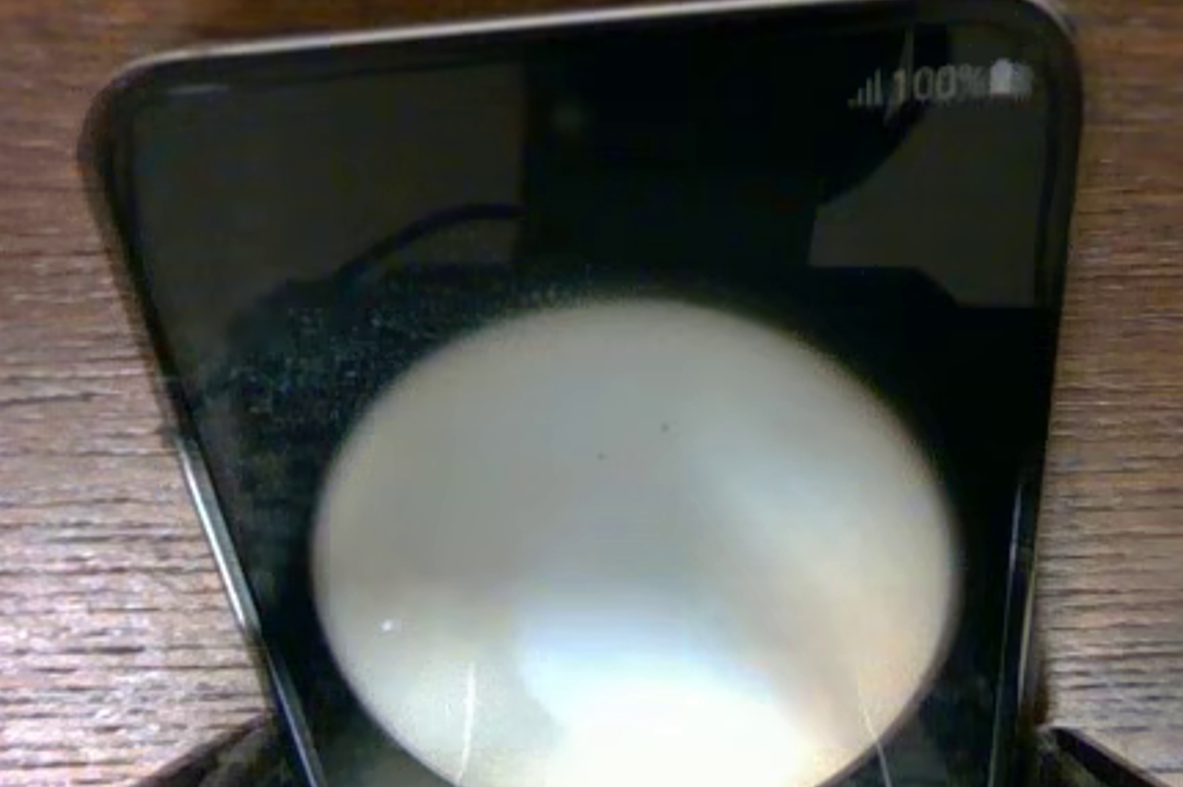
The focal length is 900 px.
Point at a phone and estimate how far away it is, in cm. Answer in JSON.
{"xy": [592, 273], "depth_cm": 7.2}
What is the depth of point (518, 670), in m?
0.085
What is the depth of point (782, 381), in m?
0.075
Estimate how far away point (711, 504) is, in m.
0.079
